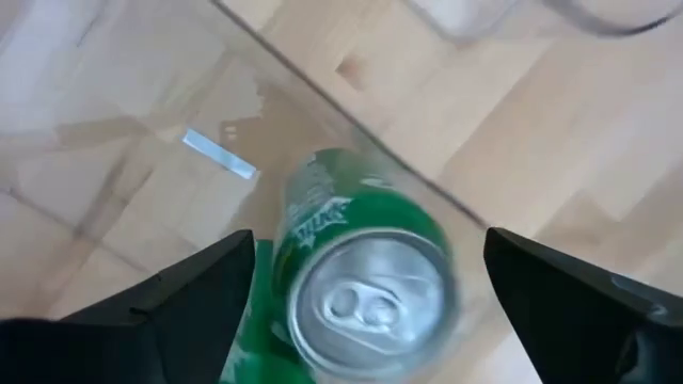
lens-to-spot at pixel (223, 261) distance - 8.7 cm
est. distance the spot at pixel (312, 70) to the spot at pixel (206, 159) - 8.4 cm
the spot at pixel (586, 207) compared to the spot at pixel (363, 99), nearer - the spot at pixel (363, 99)
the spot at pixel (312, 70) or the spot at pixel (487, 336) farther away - the spot at pixel (487, 336)
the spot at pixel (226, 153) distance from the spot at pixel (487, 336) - 24.4 cm
